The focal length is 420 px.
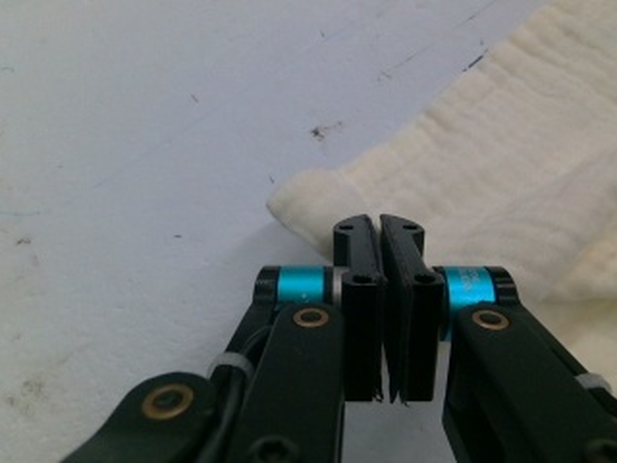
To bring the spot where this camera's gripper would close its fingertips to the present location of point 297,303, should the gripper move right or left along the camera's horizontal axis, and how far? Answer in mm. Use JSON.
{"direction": "left", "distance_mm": 18}

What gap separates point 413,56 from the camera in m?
0.180

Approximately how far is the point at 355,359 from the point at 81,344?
0.100 m

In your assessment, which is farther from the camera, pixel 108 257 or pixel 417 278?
pixel 108 257

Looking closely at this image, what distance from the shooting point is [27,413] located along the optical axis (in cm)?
12.8

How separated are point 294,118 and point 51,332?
115 millimetres

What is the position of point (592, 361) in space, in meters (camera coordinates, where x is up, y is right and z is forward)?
(-0.031, 0.068, 0.096)

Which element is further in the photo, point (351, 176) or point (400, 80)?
point (400, 80)

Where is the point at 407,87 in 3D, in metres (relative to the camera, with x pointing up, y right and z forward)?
(0.060, 0.042, 0.172)

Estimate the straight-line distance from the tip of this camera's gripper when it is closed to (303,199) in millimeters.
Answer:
28

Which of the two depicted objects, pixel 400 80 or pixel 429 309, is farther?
pixel 400 80

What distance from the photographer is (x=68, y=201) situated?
0.538 ft

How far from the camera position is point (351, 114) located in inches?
6.62

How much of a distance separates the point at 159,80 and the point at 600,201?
0.582 ft

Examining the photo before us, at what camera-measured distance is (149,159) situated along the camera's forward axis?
16.9cm

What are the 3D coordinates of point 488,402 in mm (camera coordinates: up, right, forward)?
(-24, 26, 58)

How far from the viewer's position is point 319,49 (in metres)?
0.188

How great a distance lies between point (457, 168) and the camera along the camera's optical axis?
0.494ft

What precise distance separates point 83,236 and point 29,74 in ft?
0.330

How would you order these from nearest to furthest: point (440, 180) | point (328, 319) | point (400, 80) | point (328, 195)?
point (328, 319)
point (328, 195)
point (440, 180)
point (400, 80)

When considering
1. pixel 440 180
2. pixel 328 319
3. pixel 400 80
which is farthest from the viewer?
pixel 400 80

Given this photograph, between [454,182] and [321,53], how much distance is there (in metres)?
0.087

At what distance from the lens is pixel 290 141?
6.51 inches

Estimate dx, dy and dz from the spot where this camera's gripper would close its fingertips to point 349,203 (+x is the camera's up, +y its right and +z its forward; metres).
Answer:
(0.016, -0.004, 0.015)

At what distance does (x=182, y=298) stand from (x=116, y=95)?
0.342 ft

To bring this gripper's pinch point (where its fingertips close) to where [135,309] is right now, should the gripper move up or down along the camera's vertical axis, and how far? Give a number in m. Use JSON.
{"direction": "down", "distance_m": 0.018}

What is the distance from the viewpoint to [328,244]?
0.118 m
